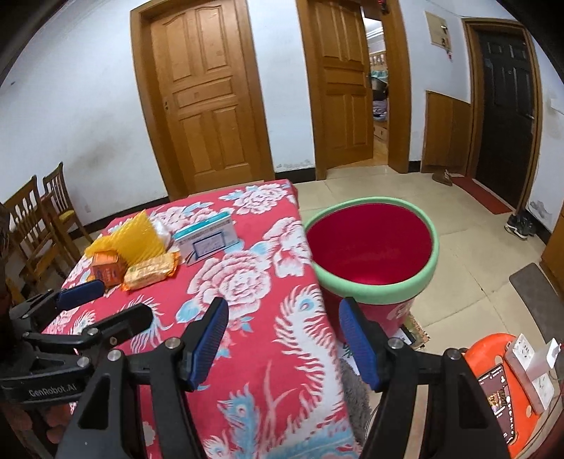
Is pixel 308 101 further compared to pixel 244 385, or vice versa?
pixel 308 101

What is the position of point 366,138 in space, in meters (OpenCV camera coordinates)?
(0.913, -1.170, 2.038)

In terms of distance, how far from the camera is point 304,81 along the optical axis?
1279mm

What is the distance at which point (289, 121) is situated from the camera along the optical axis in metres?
1.481

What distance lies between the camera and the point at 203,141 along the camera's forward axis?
5.480 feet

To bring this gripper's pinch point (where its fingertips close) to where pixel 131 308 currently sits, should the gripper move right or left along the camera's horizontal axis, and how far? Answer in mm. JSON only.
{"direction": "left", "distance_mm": 97}

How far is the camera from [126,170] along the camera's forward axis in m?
1.496

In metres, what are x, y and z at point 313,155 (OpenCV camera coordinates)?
(0.256, -0.751, 1.679)

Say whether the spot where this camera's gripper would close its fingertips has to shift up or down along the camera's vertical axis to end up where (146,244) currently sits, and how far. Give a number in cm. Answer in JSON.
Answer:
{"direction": "up", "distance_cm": 3.9}

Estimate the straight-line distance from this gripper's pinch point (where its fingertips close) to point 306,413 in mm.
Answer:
101

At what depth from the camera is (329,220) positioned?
431 mm

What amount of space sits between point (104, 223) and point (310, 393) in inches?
100.77

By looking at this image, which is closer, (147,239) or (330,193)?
(147,239)

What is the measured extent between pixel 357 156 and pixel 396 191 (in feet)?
2.554

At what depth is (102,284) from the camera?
15.8 cm

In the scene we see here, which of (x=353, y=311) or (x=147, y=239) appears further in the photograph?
(x=147, y=239)

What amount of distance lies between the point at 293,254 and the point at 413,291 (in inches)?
6.93

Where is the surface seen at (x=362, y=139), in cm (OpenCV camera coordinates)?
(86.0, -114.4, 201.9)

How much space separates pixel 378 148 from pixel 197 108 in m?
2.283

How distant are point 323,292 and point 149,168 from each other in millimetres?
1899

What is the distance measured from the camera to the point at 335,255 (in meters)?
0.480

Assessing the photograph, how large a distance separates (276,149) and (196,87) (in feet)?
2.997

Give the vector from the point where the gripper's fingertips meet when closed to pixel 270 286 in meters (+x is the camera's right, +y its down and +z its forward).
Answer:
(-0.015, 0.011, 0.124)

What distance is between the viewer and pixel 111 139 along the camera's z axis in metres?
1.283

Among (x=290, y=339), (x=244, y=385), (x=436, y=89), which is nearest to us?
(x=244, y=385)

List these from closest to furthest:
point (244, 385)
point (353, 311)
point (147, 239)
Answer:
point (353, 311)
point (244, 385)
point (147, 239)

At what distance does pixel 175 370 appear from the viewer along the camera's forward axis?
6.1 cm
